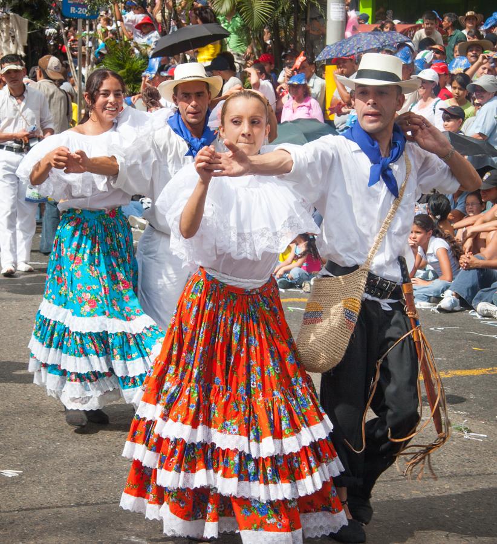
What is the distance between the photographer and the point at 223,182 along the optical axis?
3641 millimetres

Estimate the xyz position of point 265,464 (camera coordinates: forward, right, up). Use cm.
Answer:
(350, 7, -76)

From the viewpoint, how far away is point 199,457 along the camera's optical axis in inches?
138

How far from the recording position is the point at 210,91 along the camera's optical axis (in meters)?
5.28

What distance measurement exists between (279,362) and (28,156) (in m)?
2.60

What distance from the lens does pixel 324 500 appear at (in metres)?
3.65

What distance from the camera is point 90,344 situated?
5250 millimetres

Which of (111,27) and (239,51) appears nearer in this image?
(239,51)

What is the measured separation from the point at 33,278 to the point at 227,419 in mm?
7360

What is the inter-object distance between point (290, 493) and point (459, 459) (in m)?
1.83

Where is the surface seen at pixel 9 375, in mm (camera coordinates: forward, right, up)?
(6535, -1759, -763)

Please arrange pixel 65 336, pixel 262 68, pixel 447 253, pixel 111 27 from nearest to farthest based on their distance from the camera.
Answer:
pixel 65 336 → pixel 447 253 → pixel 262 68 → pixel 111 27

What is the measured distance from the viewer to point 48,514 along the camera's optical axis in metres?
4.08

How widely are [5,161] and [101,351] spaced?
6.14 meters

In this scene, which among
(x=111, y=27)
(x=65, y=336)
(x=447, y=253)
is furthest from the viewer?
(x=111, y=27)

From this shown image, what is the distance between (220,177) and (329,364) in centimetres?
90

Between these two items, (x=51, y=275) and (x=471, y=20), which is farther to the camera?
(x=471, y=20)

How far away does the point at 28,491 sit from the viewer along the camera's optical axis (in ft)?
14.3

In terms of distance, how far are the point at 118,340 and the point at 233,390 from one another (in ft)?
5.96

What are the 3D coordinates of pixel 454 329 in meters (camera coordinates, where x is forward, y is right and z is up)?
(8.39, 1.95, -0.54)

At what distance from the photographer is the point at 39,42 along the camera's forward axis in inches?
1033

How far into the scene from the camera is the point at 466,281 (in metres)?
9.20

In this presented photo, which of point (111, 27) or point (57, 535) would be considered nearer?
point (57, 535)
